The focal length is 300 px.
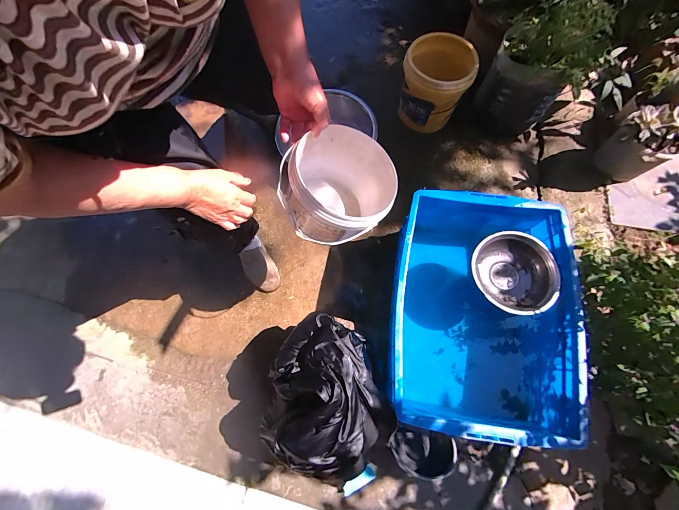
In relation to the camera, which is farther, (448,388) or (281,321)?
(281,321)

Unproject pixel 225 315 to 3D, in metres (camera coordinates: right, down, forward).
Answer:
(-0.396, 0.209, 1.028)

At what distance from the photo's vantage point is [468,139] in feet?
4.154

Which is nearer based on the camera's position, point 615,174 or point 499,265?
point 499,265

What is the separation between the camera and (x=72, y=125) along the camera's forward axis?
10.41 inches

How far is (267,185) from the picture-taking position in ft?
3.915

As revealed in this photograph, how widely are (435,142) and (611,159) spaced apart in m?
0.619

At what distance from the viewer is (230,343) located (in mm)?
992

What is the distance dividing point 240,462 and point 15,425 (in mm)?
701

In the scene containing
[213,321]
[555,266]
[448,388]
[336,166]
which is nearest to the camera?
[336,166]

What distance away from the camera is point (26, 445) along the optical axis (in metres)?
0.885

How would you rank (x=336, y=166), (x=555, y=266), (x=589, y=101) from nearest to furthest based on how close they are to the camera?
1. (x=336, y=166)
2. (x=555, y=266)
3. (x=589, y=101)

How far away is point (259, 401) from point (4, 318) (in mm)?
909

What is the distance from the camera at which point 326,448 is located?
0.611m

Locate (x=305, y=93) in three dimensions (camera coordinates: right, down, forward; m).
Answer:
(-0.057, -0.272, 0.501)

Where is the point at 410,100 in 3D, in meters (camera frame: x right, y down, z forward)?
(0.283, -0.618, 1.190)

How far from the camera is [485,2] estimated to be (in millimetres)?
1226

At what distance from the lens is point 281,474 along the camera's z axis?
33.46 inches

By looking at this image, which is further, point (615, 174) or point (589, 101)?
point (589, 101)

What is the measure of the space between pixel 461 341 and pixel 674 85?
1.169 meters

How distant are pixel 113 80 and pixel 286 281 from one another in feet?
2.774

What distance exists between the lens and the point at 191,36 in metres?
0.358

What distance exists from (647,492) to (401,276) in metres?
0.967
